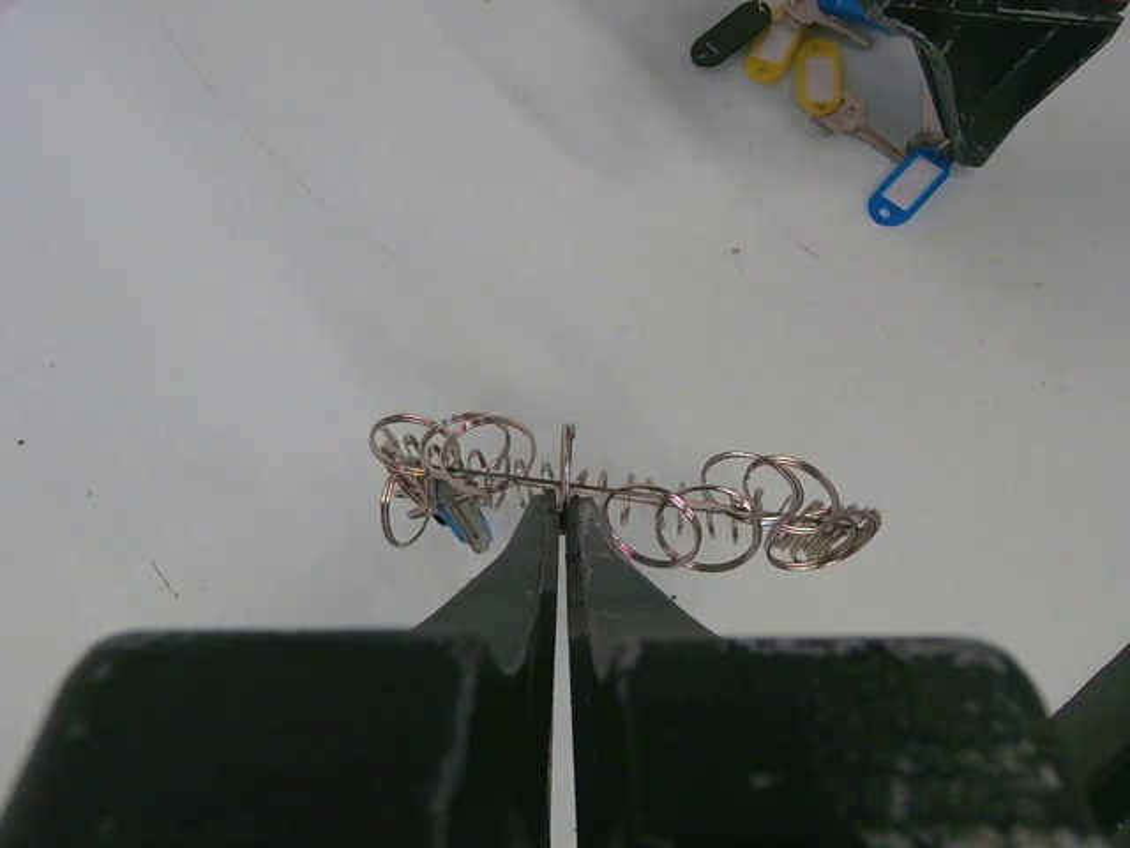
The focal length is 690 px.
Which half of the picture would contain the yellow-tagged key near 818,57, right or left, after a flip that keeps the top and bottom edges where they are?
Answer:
left
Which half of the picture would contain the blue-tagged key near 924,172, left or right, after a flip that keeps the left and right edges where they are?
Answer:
right
